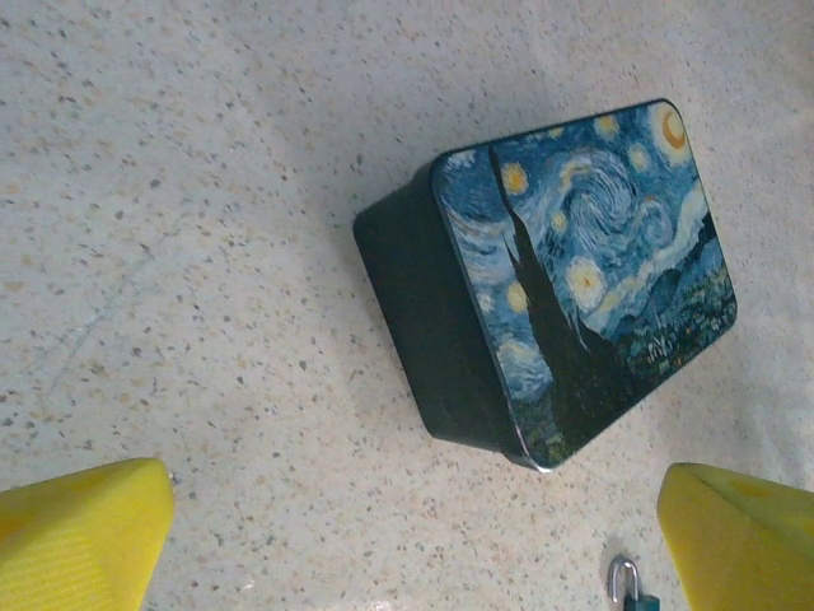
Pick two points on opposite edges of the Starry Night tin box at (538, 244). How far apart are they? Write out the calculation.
True size: about 12.7 cm
Opposite edges: (506, 137), (596, 434)
Size in the image = sqrt((596 - 506)^2 + (434 - 137)^2) = 310 px
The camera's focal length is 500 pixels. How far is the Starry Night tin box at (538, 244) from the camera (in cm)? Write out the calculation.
Depth = focal length * true size / size in the image = 500 * 12.7 / 310 = 20.5 cm
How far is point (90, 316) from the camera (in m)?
0.18
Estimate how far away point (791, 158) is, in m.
0.49
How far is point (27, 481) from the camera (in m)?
0.17
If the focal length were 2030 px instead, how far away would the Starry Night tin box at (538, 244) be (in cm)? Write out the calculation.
Depth = focal length * true size / size in the image = 2030 * 12.7 / 310 = 83.2 cm
